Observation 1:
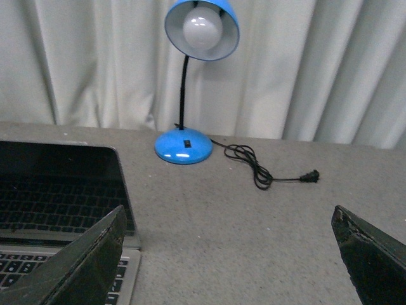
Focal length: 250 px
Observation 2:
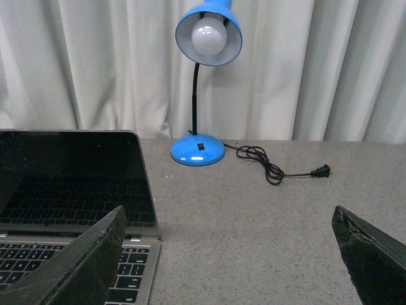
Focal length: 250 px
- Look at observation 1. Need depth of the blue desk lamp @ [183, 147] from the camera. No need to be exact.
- 57 cm.
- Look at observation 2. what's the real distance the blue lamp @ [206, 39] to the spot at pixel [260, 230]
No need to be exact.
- 33 cm.
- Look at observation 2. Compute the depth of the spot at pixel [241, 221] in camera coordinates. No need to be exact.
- 44 cm.
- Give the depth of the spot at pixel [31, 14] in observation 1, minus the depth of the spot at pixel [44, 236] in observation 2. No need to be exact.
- 12 cm.
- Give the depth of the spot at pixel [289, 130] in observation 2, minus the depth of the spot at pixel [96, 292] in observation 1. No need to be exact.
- 61 cm.
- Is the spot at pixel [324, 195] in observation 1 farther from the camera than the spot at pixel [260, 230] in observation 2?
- Yes.
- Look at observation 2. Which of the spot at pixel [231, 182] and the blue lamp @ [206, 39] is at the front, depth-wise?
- The blue lamp @ [206, 39].
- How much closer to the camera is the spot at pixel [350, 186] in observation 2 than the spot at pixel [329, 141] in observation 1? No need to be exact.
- 17 cm.
